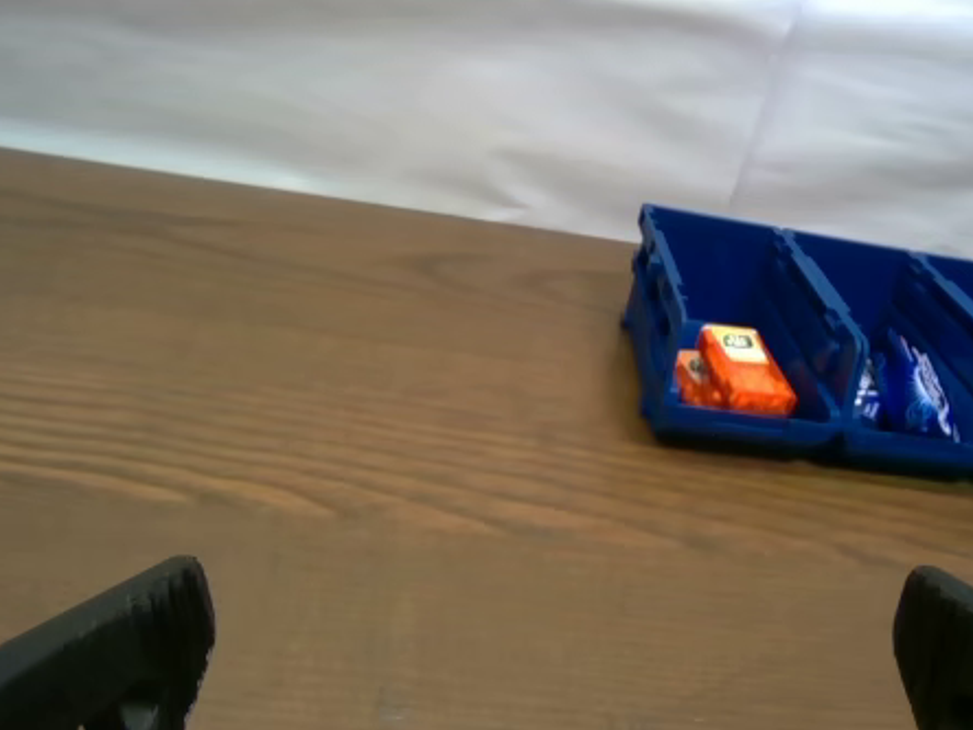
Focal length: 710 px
the orange candy at (746,378) left/right from fingers = Right by 9 cm
approach-axis distance from the fingertips to the orange candy at (746,378) = 27 cm
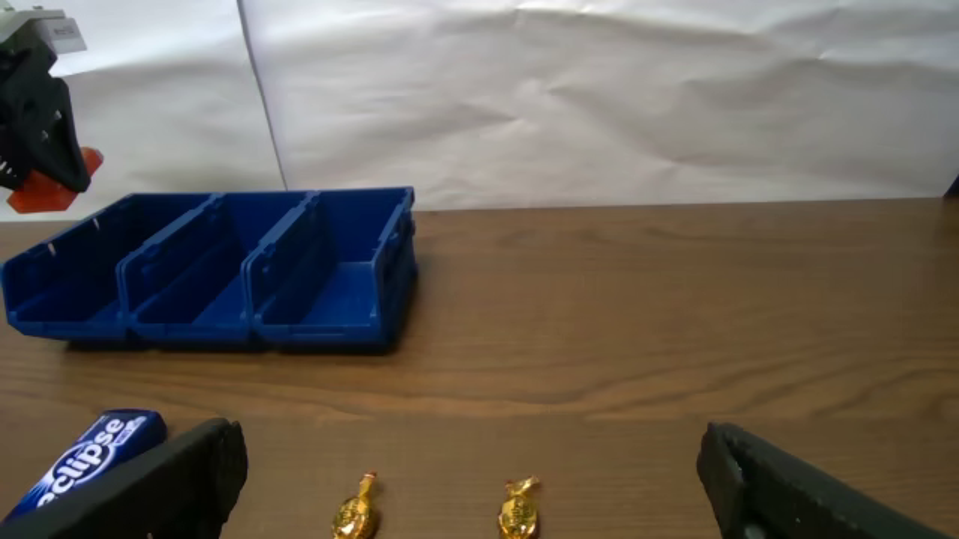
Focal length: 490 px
the blue candy pack left/right from fingers = Left by 21 cm
approach-axis distance from the fingertips to the blue candy pack = 14 cm
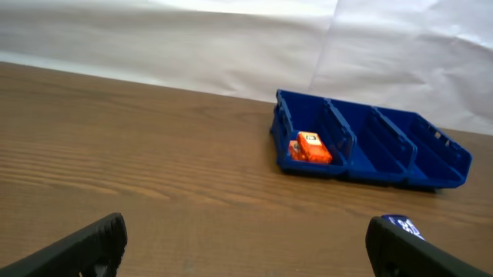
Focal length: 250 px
the orange box at (312,147) left/right from fingers = Right by 9 cm
approach-axis distance from the fingertips to the orange box at (312,147) = 28 cm
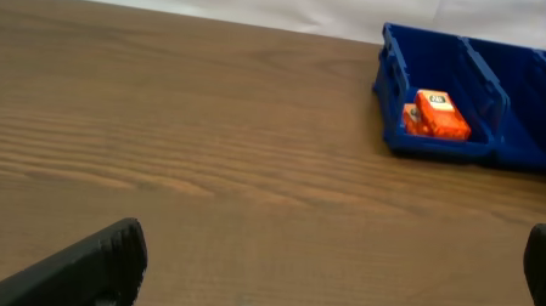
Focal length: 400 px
the orange box at (442,118) left/right from fingers = Right by 9 cm
approach-axis distance from the fingertips to the orange box at (442,118) = 27 cm
